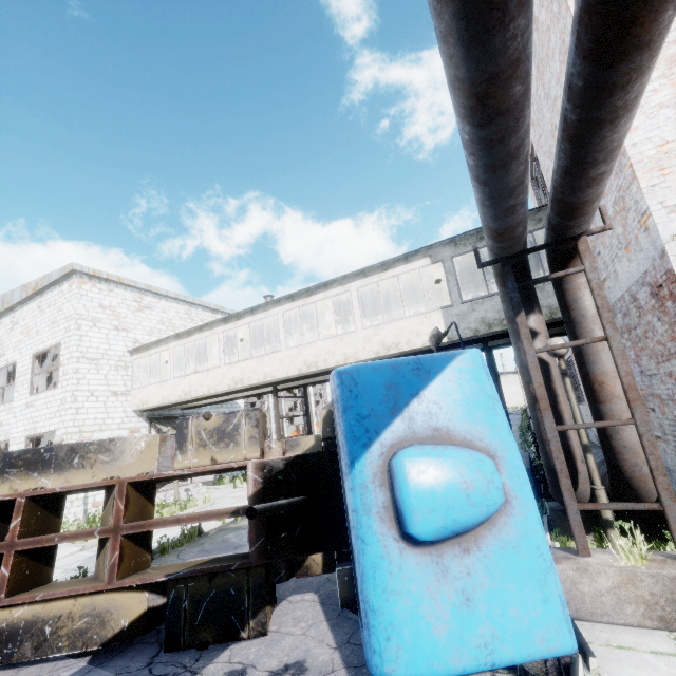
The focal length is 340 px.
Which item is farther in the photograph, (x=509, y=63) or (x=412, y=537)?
(x=412, y=537)

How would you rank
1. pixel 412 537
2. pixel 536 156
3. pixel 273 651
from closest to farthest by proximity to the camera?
1. pixel 412 537
2. pixel 273 651
3. pixel 536 156

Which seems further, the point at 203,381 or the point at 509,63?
the point at 203,381

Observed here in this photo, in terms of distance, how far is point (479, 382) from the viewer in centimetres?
368

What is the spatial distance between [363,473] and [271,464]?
2520 millimetres

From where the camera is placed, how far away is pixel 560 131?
10.7 ft

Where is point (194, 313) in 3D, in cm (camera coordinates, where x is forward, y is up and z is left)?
(2152, 158, 911)

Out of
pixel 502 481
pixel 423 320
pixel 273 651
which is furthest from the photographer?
pixel 423 320

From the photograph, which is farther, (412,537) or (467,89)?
(412,537)

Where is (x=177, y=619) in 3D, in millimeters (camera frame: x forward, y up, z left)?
(4629, -3855, 2191)

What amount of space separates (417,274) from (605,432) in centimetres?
929

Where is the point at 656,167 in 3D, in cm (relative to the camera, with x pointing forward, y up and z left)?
(497, 251, -468)

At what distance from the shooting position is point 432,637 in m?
2.77

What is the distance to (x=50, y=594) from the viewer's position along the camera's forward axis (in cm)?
458

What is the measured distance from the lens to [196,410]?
20000mm

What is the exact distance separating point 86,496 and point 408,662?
54.4 ft

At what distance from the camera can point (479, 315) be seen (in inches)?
379

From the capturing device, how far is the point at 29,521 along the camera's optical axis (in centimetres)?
508

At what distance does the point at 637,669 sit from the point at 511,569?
181 centimetres

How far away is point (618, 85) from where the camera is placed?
2.51 meters

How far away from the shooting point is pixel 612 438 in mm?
5035

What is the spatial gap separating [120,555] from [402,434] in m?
4.52

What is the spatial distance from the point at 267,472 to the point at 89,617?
2.97 metres
